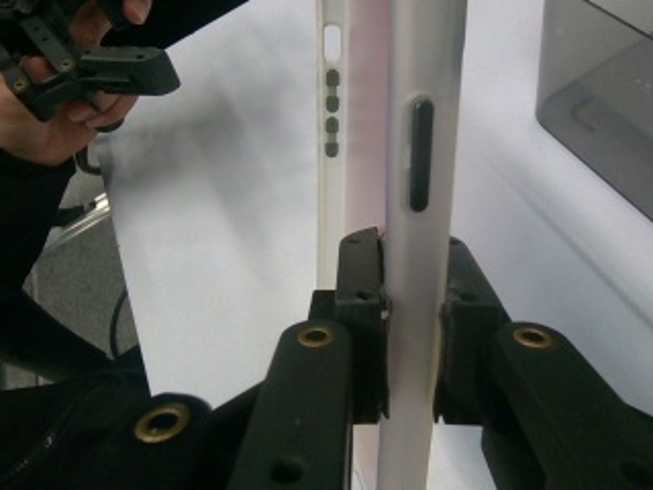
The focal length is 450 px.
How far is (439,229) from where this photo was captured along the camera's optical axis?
0.072 meters

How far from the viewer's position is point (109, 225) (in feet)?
4.484

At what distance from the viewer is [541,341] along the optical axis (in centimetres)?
6.8

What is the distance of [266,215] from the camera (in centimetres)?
31.6

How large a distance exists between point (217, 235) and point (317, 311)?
0.247 metres

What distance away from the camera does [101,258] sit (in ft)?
4.307

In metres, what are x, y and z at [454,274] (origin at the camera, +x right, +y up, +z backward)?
(0.025, -0.006, -0.085)

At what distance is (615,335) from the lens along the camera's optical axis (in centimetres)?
20.9

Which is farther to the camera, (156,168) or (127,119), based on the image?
(127,119)

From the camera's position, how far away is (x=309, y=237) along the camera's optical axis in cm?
29.5

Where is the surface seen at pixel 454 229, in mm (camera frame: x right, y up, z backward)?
(77, 9, -264)

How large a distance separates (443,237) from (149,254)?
0.997ft

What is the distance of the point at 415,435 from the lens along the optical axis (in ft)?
0.277

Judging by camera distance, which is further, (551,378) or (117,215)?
(117,215)

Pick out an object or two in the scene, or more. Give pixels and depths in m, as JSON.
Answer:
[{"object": "phone", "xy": [423, 131], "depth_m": 0.065}]

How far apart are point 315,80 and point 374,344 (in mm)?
326

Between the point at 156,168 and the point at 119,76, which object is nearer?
the point at 119,76

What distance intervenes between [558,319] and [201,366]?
0.686 feet
